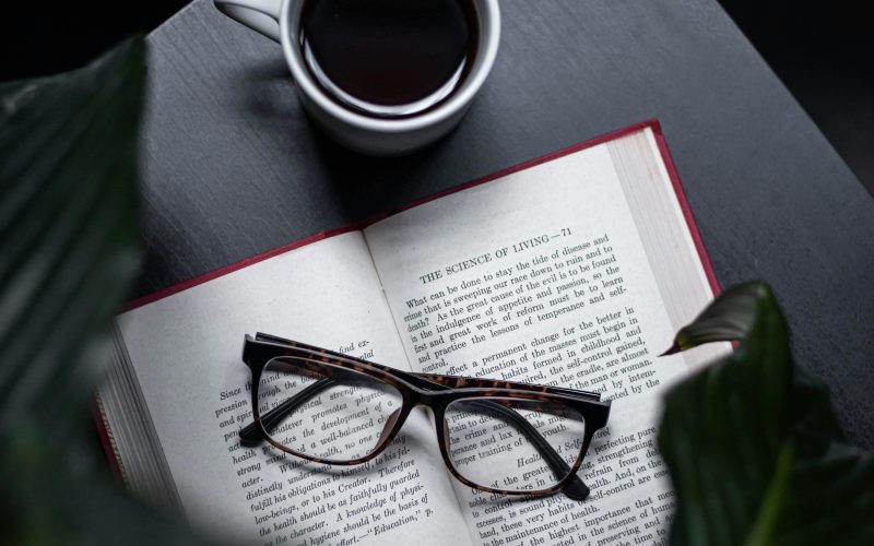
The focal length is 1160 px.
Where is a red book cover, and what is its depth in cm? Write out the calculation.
Location: (443, 193)
Endpoints: (97, 407), (670, 163)
Apparent size = √((670 - 97)² + (407 - 163)²) = 623 px
Real size ≈ 24.1 cm
Distance from the camera = focal length · real size / apparent size = 1160 · 24.1 / 623 = 44.9 cm
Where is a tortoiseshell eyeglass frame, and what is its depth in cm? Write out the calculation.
Location: (430, 399)
Endpoints: (254, 376), (591, 438)
Apparent size = √((591 - 254)² + (438 - 376)²) = 343 px
Real size ≈ 13.0 cm
Distance from the camera = focal length · real size / apparent size = 1160 · 13.0 / 343 = 44.0 cm
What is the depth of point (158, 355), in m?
0.442
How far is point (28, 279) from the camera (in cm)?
27.9
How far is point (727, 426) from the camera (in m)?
0.312
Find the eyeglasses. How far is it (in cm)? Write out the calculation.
Location: (385, 399)
Endpoints: (254, 389), (588, 444)
Apparent size = √((588 - 254)² + (444 - 389)²) = 338 px
Real size ≈ 13.0 cm
Distance from the camera = focal length · real size / apparent size = 1160 · 13.0 / 338 = 44.6 cm
